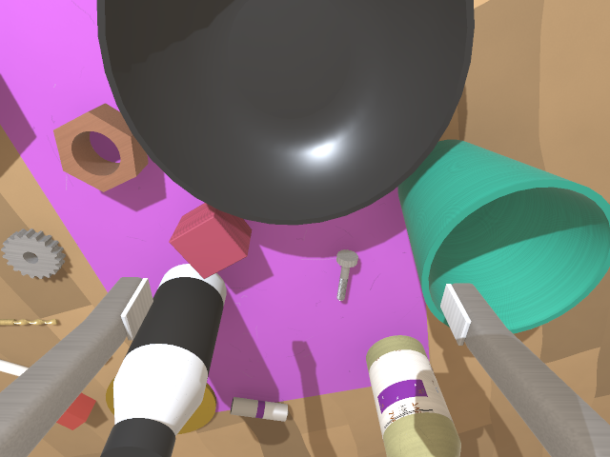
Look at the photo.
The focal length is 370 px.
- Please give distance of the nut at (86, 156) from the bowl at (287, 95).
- roughly 117 mm
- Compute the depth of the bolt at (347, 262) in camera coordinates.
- roughly 245 mm
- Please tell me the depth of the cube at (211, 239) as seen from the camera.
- roughly 212 mm
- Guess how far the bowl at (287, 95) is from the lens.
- roughly 200 mm
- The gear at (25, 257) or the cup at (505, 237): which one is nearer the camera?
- the cup
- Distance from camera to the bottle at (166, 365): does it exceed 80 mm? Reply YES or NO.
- YES
